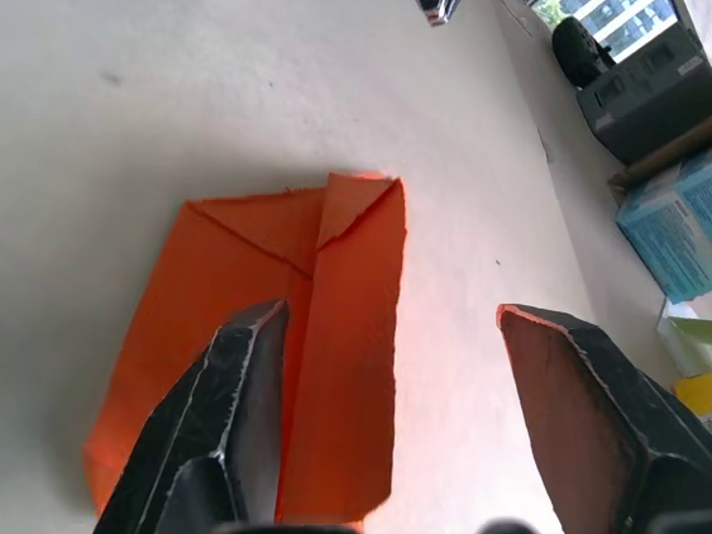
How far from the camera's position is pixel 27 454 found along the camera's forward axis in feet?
0.283

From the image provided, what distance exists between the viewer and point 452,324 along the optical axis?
19.3 centimetres

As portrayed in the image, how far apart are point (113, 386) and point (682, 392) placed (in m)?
0.328

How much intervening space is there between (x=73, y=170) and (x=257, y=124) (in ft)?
0.222

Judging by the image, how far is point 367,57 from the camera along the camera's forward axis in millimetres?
251

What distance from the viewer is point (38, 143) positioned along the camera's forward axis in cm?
11.4

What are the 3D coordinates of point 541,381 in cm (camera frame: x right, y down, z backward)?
(3.2, 2.0, -8.6)

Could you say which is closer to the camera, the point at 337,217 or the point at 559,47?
the point at 337,217

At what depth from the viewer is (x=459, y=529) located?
0.145 metres

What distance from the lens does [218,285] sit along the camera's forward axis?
0.128 m

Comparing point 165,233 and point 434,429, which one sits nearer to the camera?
point 165,233

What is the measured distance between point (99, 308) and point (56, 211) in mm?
24

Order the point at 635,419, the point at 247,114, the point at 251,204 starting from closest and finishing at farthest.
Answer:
the point at 635,419
the point at 251,204
the point at 247,114

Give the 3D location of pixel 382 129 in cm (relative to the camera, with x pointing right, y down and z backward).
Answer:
(1.2, -6.3, -22.8)

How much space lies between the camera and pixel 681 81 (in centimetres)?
47.5

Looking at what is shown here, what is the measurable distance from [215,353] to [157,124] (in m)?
0.089

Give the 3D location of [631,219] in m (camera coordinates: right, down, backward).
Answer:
(0.232, -0.040, -0.410)

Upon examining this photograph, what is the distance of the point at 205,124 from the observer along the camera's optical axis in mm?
154

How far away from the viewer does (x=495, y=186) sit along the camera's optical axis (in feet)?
0.933

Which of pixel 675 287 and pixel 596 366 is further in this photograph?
pixel 675 287

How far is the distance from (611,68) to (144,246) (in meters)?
0.570

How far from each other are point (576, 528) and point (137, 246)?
10.6cm

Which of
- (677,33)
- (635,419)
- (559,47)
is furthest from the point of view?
(559,47)
